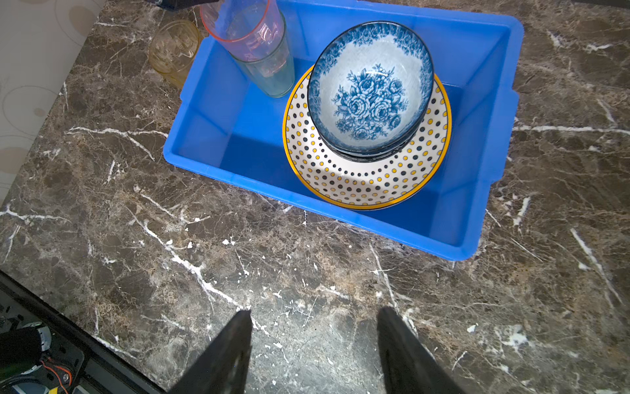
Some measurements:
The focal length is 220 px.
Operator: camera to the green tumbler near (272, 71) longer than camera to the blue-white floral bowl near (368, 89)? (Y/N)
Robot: Y
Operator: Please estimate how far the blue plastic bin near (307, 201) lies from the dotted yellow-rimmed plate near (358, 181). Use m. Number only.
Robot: 0.089
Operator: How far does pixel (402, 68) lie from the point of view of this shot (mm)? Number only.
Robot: 228
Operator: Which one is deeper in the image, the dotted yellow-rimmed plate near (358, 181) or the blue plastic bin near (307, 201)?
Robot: dotted yellow-rimmed plate
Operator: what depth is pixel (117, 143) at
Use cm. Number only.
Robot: 42.1
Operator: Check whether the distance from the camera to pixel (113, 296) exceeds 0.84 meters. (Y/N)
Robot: N
